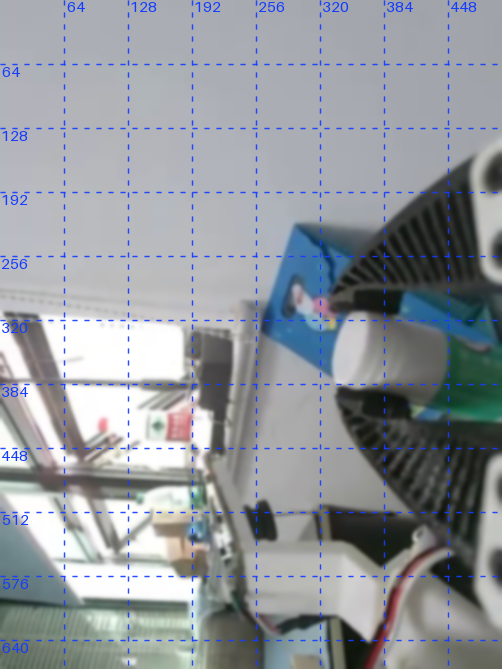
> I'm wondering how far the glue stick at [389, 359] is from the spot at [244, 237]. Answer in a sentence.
That's roughly 18.5 in.
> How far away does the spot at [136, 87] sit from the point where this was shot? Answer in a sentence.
I'd estimate 17.7 in.
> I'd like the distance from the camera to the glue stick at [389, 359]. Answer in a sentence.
Its depth is about 4.6 in.
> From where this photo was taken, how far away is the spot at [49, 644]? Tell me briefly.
Close to 114.0 in.
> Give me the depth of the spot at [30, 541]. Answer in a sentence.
The camera is 84.3 in from the spot at [30, 541].
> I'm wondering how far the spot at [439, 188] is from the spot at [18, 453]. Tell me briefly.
Just about 66.7 in.
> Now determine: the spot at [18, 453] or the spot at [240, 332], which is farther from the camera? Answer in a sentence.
The spot at [18, 453] is deeper.
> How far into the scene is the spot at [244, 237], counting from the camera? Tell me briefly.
Looks like 22.5 in.
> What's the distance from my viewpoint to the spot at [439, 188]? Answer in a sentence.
It's roughly 3.4 in from the lens.
